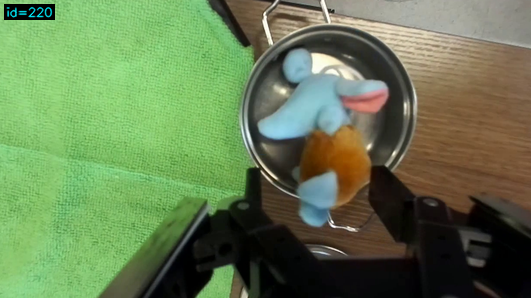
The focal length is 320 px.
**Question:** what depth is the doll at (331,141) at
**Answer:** Looks like 0.172 metres.

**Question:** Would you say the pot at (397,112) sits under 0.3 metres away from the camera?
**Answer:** yes

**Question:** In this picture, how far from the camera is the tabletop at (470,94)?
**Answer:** The camera is 0.228 metres from the tabletop at (470,94).

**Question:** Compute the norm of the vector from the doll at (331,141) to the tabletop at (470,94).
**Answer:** Roughly 0.130 metres in a straight line.

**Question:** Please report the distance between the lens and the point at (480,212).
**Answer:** I'd say 0.120 metres.

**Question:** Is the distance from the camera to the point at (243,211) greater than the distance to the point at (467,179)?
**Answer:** no

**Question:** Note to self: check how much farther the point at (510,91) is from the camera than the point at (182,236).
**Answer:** I'd say 0.122 metres.

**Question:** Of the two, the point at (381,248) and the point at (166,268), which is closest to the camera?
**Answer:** It's the point at (166,268).

